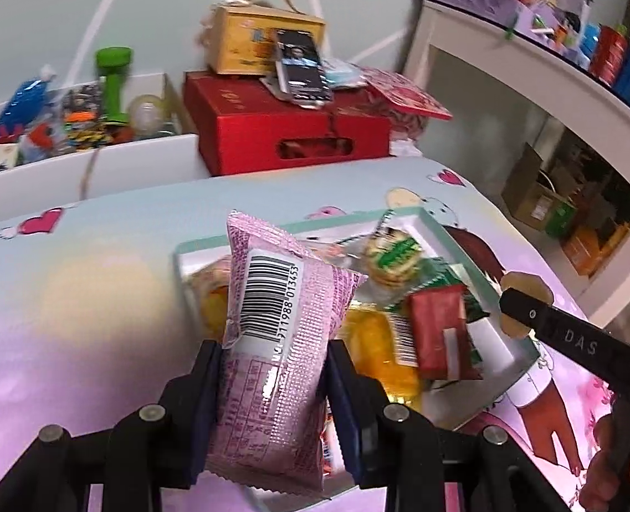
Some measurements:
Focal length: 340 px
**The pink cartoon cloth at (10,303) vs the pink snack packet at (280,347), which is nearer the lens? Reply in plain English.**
Looks like the pink snack packet.

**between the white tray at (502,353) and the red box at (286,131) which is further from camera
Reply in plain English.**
The red box, it's more distant.

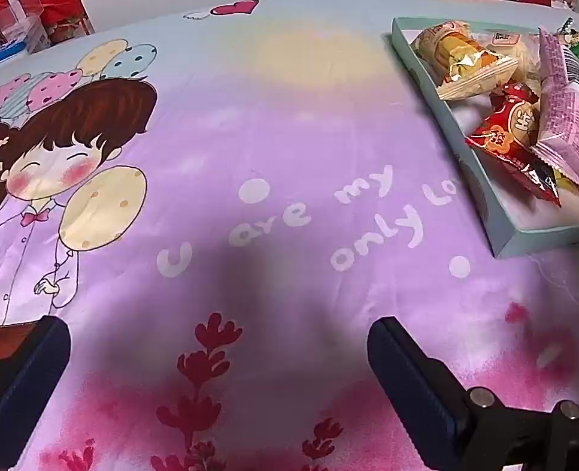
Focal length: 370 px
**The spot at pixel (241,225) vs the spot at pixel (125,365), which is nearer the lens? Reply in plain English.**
Looks like the spot at pixel (125,365).

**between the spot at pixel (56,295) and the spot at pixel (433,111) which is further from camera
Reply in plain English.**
The spot at pixel (433,111), it's more distant.

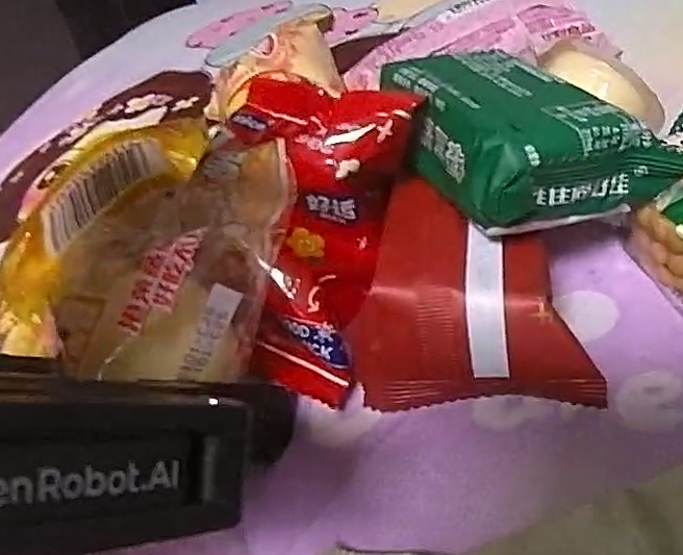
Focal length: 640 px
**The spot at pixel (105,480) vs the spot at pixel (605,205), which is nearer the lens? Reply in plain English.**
Looks like the spot at pixel (105,480).

